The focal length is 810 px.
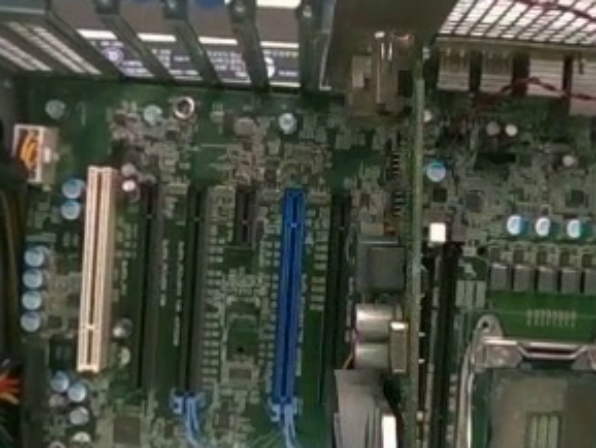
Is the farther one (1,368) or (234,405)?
(234,405)

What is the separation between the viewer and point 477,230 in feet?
1.157

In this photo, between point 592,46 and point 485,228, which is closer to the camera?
point 592,46

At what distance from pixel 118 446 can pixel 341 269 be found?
0.123 m

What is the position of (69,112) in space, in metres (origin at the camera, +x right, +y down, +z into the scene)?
(-0.098, -0.048, 0.356)

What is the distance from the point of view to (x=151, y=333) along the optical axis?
351mm

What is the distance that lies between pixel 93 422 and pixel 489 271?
18.4 centimetres

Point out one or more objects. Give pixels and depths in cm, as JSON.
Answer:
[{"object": "CPU socket", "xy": [537, 442], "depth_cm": 34.8}]

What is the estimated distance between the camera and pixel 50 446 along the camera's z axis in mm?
350

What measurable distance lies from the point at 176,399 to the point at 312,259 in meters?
0.084

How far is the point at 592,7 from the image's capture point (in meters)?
0.266

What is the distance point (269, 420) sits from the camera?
13.82 inches

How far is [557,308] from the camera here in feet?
1.151

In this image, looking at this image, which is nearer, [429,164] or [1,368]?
[1,368]

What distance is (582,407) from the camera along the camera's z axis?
349 millimetres

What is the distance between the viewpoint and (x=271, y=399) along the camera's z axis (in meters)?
0.348

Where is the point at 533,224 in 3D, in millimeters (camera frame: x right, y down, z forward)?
(103, 0, 352)

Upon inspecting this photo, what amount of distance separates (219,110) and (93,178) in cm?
6.1
